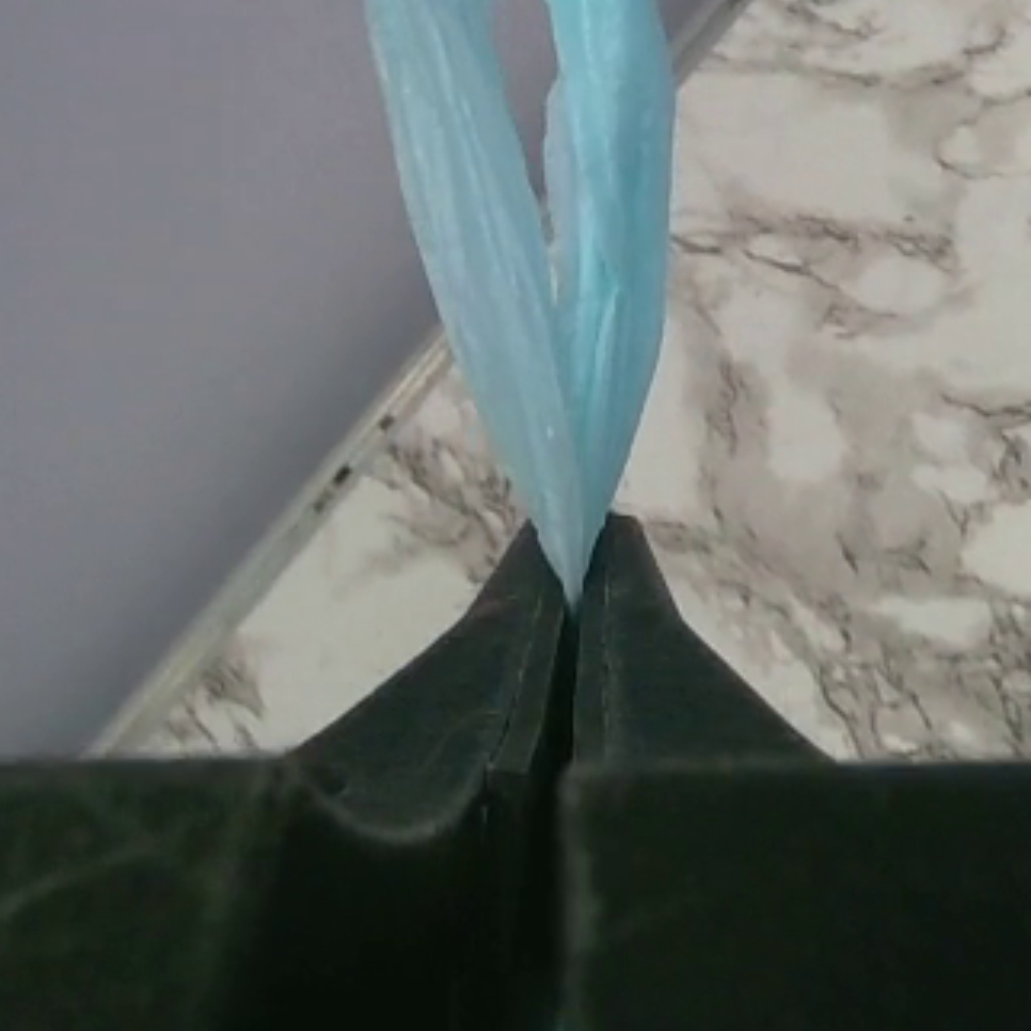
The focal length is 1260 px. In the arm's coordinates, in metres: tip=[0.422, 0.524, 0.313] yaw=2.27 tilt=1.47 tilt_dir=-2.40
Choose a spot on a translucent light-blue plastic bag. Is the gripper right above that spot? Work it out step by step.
Translucent light-blue plastic bag: at (555, 334)
Spot straight below the gripper: (588, 547)
Error right in the image ≈ 0.010 m, after correcting for the viewing angle (in raw pixels, the point is left of the landing spot)
Error up in the image ≈ 0.007 m
Image right, in the arm's axes = (cos(yaw), sin(yaw)) = (cos(2.27), sin(2.27)) = (-0.644, 0.765)
Image up, in the arm's axes = (-sin(yaw), cos(yaw)) = (-0.765, -0.644)
Move = error right × image right + error up × image up = 0.010 × (-0.644, 0.765) + 0.007 × (-0.765, -0.644) = (-0.012, 0.003) m
New position = tip + move = (0.422, 0.524) + (-0.012, 0.003) = (0.410, 0.527) m
Distance to move = √((-0.012)² + 0.003²) = 0.012 m
Lined up (within 0.02 m)? 0.012 < 0.02, so yes
